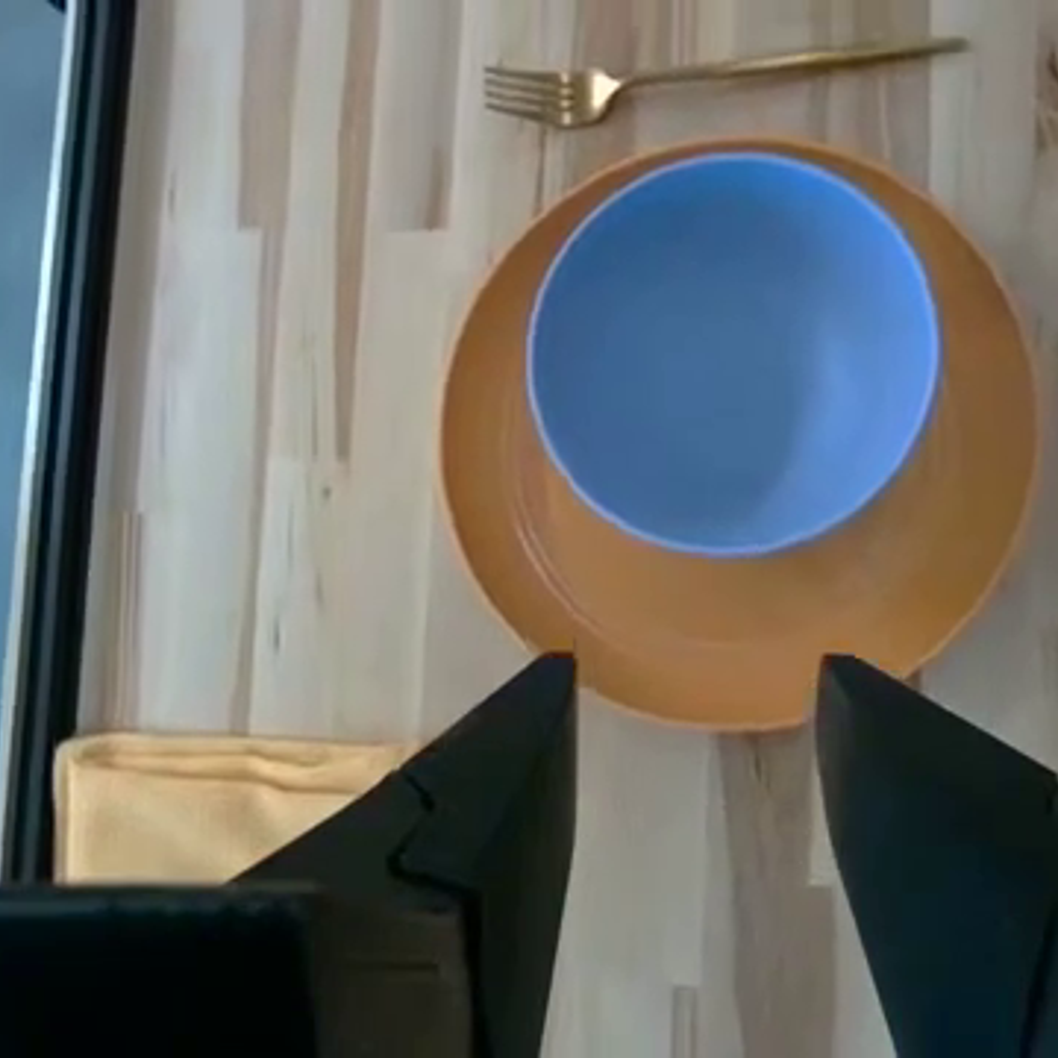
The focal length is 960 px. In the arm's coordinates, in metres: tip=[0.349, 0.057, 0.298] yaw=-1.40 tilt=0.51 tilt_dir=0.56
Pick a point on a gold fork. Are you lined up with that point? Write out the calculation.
Gold fork: pixel (556, 98)
Going straight down, the gripper lands at: (807, 668)
Gap right in the picture ≈ -0.110 m
Gap up in the picture ≈ 0.274 m
Picture right, in the arm's axes = (cos(yaw), sin(yaw)) = (cos(-1.40), sin(-1.40)) = (0.170, -0.985)
Picture up, in the arm's axes = (-sin(yaw), cos(yaw)) = (0.985, 0.170)
Move = gap right × picture right + gap up × picture up = -0.110 × (0.170, -0.985) + 0.274 × (0.985, 0.170) = (0.251, 0.155) m
Goal = tip + move = (0.349, 0.057) + (0.251, 0.155) = (0.600, 0.212) m
Length of the move = √(0.251² + 0.155²) = 0.295 m
Lined up (within 0.02 m)? 0.295 ≥ 0.02, so no
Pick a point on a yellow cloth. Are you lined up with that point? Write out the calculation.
Yellow cloth: pixel (180, 803)
Going straight down, the gripper lands at: (807, 668)
Gap right in the picture ≈ -0.285 m
Gap up in the picture ≈ -0.060 m
Picture right, in the arm's axes = (cos(yaw), sin(yaw)) = (cos(-1.40), sin(-1.40)) = (0.170, -0.985)
Picture up, in the arm's axes = (-sin(yaw), cos(yaw)) = (0.985, 0.170)
Move = gap right × picture right + gap up × picture up = -0.285 × (0.170, -0.985) + (-0.060) × (0.985, 0.170) = (-0.108, 0.271) m
Goal = tip + move = (0.349, 0.057) + (-0.108, 0.271) = (0.241, 0.328) m
Length of the move = √((-0.108)² + 0.271²) = 0.292 m
Lined up (within 0.02 m)? 0.292 ≥ 0.02, so no
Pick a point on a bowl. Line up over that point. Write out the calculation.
Bowl: pixel (733, 324)
Going straight down, the gripper lands at: (807, 668)
Gap right in the picture ≈ -0.024 m
Gap up in the picture ≈ 0.141 m
Picture right, in the arm's axes = (cos(yaw), sin(yaw)) = (cos(-1.40), sin(-1.40)) = (0.170, -0.985)
Picture up, in the arm's axes = (-sin(yaw), cos(yaw)) = (0.985, 0.170)
Move = gap right × picture right + gap up × picture up = -0.024 × (0.170, -0.985) + 0.141 × (0.985, 0.170) = (0.135, 0.048) m
Goal = tip + move = (0.349, 0.057) + (0.135, 0.048) = (0.484, 0.105) m
Length of the move = √(0.135² + 0.048²) = 0.143 m
Lined up to begin with (within 0.02 m)? 0.143 ≥ 0.02, so no
